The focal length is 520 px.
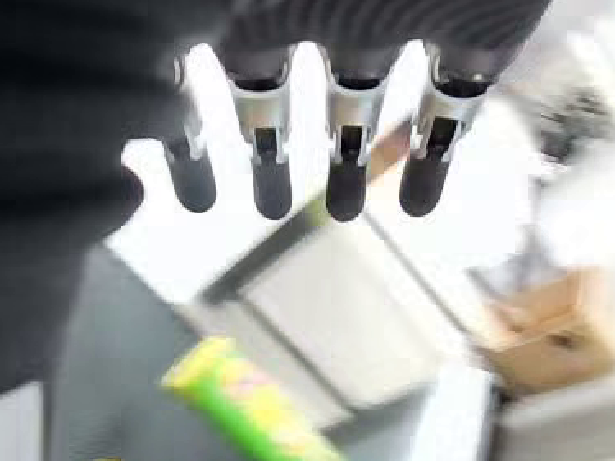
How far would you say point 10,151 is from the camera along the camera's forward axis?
0.161 ft

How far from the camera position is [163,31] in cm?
5.4

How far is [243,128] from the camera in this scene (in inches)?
6.54

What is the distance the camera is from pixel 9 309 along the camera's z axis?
0.186 ft

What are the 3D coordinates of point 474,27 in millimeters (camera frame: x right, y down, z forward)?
(26, -31, 85)

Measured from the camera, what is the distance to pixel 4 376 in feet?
0.20

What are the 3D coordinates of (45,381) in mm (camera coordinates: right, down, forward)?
(-34, 20, 66)

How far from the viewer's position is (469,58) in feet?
0.31

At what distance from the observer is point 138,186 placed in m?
0.06

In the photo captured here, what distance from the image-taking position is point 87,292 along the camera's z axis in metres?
0.53

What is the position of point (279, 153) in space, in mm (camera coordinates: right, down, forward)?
(-9, -25, 177)

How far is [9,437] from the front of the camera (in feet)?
0.21
